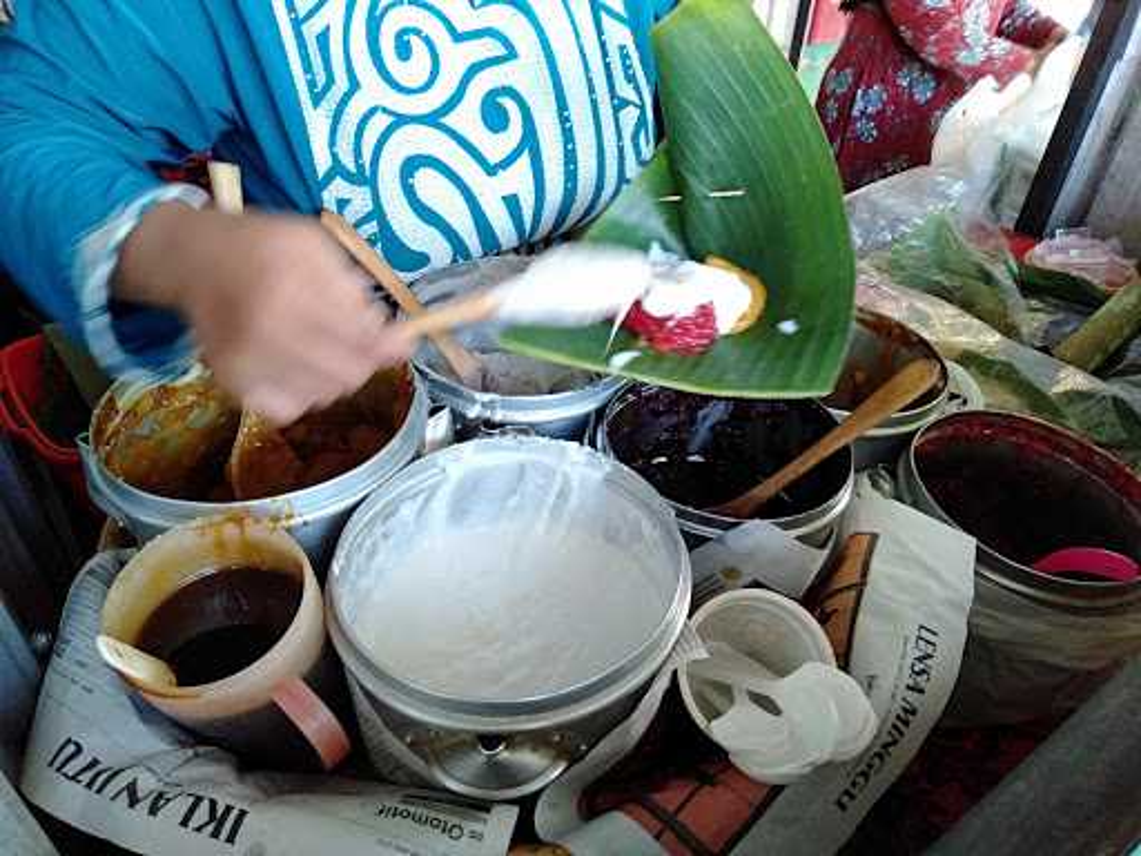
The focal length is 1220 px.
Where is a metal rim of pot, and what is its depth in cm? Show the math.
Location: (513, 709)
Endpoints: (326, 611), (683, 625)
Size in pixels = √((683 − 326)² + (625 − 611)²) = 357 px
Real size ≈ 17.4 cm
Distance = focal length × real size / size in pixels = 1220 × 17.4 / 357 = 59.5 cm
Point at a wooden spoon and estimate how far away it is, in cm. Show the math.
Location: (252, 424)
Endpoints: (217, 161), (261, 495)
Size in pixels = √((261 − 217)² + (495 − 161)²) = 337 px
Real size ≈ 20.1 cm
Distance = focal length × real size / size in pixels = 1220 × 20.1 / 337 = 72.8 cm
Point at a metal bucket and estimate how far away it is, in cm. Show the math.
Location: (498, 718)
Endpoints: (413, 781), (582, 451)
Size in pixels = √((582 − 413)² + (781 − 451)²) = 371 px
Real size ≈ 19.1 cm
Distance = focal length × real size / size in pixels = 1220 × 19.1 / 371 = 62.8 cm
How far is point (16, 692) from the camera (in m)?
0.667
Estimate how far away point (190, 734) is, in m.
0.647
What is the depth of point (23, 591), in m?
0.809
